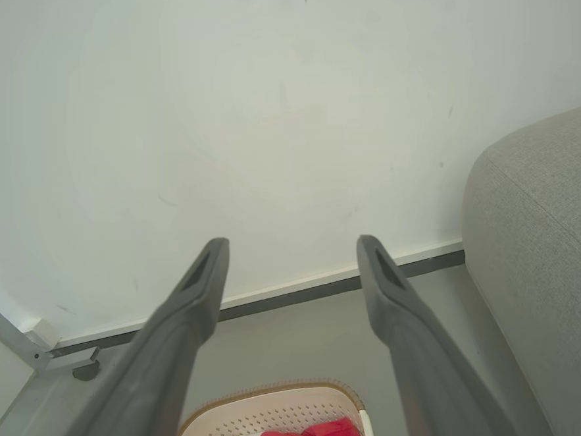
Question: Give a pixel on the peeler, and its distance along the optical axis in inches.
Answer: not found

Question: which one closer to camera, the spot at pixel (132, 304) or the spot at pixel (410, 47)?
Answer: the spot at pixel (410, 47)

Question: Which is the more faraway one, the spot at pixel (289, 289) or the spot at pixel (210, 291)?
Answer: the spot at pixel (289, 289)

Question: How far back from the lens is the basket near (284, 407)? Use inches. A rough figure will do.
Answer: about 19 inches

